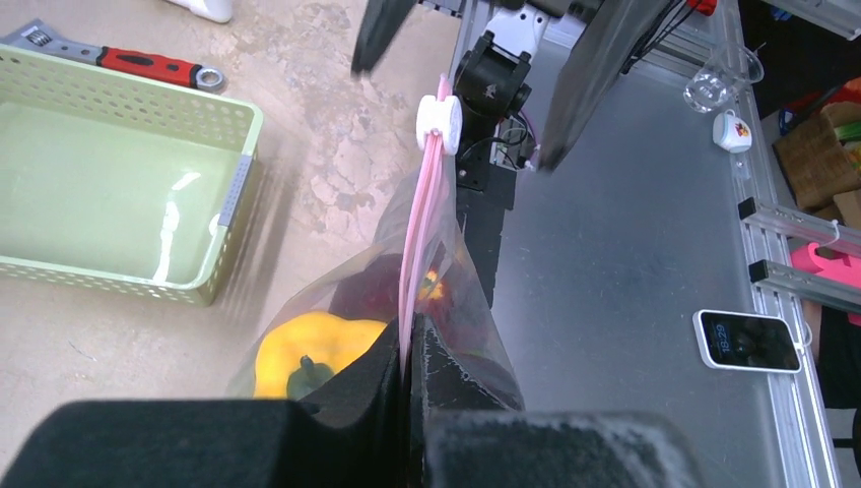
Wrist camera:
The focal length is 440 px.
left/right shift for the white slider at (441, 116):
0.4 inches to the right
TCP to the white slider at (441, 116) along tool axis:
0.9 inches
